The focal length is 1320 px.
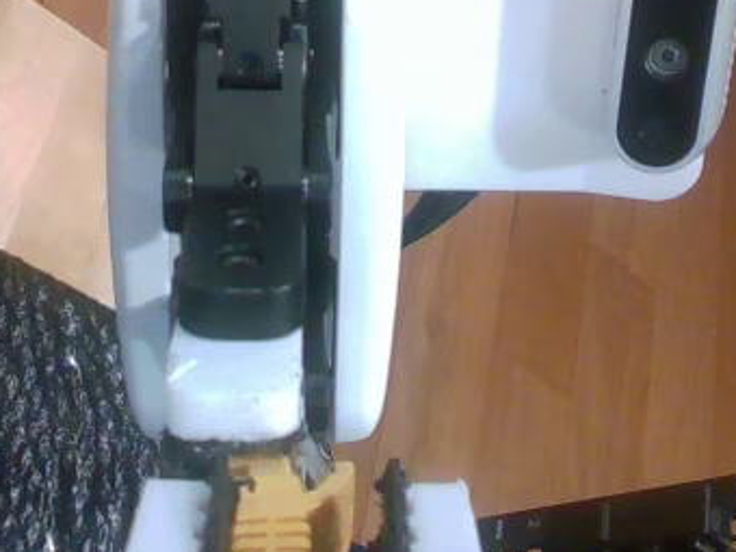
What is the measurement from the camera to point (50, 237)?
2.193 feet

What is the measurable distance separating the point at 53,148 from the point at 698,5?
1.622 ft

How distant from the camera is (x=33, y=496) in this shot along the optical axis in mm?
527

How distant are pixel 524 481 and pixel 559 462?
0.096m

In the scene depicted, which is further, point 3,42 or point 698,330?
point 698,330

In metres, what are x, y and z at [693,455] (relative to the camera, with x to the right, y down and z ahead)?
(0.566, 0.312, 2.344)

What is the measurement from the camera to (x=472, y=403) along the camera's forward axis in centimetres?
197.5

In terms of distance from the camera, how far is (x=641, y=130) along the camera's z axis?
0.828ft

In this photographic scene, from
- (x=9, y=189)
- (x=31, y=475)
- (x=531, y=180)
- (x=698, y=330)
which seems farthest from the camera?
(x=698, y=330)

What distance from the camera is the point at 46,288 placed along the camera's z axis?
21.71 inches

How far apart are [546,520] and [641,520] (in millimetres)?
66

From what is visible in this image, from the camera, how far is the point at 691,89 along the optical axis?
0.247 m

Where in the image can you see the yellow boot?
[278, 548]

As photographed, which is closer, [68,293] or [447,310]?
[68,293]

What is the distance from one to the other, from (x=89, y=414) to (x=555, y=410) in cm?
161.1

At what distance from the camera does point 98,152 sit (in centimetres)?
70.0

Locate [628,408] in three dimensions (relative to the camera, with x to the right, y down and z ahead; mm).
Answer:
(437, 221, 2246)

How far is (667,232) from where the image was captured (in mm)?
2460
